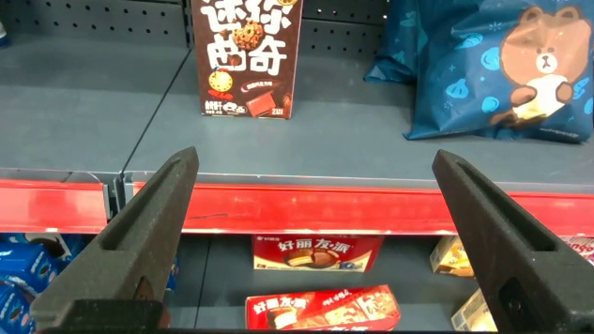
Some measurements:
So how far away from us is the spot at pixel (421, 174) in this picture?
approximately 26.9 cm

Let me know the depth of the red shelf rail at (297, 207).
approximately 25.0 cm

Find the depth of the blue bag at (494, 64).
approximately 28.2 cm

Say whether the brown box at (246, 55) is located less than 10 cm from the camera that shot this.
no

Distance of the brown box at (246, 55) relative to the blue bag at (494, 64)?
approximately 23.0 cm

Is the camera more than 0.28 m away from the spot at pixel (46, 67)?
yes

